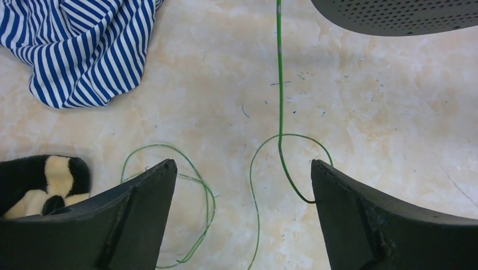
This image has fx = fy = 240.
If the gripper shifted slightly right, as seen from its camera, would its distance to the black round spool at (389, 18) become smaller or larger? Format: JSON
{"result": "smaller"}

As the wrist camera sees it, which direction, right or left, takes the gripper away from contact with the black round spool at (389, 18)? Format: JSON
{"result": "left"}

